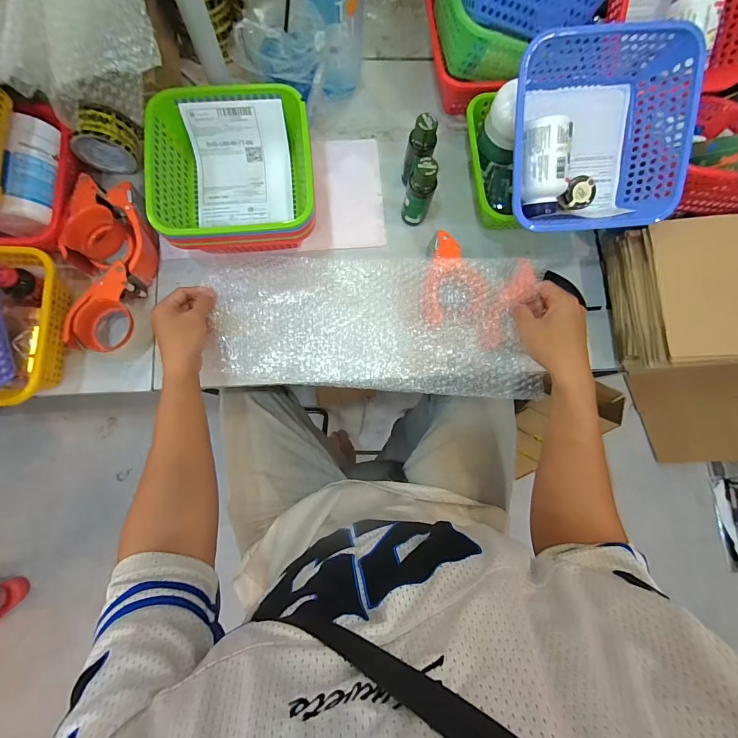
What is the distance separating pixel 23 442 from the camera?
1.282 m

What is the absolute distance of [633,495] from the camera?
1402 millimetres

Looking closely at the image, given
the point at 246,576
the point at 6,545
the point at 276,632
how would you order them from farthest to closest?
the point at 6,545 > the point at 246,576 > the point at 276,632

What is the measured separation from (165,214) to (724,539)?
1994 millimetres

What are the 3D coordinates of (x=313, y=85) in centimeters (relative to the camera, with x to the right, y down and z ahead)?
(-8.6, -43.8, 55.9)

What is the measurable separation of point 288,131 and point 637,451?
156.8 centimetres

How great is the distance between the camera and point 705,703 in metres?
0.190

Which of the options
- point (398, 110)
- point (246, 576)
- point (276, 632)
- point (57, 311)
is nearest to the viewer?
point (276, 632)

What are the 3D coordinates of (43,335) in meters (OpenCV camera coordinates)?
(-0.446, -0.046, 0.496)

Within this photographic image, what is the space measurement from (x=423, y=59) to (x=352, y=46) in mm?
163

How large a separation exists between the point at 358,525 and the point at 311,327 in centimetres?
30.3

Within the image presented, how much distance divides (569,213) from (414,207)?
23.1 cm

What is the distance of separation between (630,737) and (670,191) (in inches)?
23.09

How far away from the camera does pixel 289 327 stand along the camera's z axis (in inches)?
22.49

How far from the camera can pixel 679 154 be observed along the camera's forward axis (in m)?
0.468

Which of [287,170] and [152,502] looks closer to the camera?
[152,502]

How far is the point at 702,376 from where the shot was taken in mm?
1170

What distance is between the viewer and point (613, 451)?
1424 mm

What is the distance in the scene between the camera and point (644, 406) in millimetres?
1334

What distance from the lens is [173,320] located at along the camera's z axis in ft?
1.537

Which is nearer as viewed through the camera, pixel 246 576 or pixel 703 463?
pixel 246 576

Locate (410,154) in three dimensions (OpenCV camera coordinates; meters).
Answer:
(0.065, -0.340, 0.574)

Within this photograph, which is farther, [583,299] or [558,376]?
[583,299]
